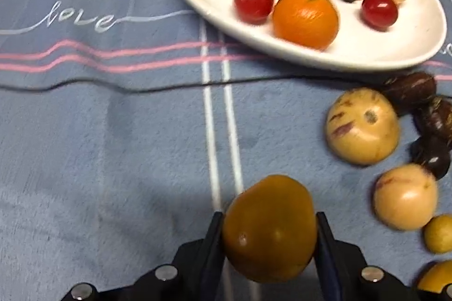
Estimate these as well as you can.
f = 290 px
How wide is the brownish-yellow fruit, for grasping purposes?
Probably around 3.4 cm.
What distance separates the brownish-yellow fruit from the camera?
About 9.2 cm.
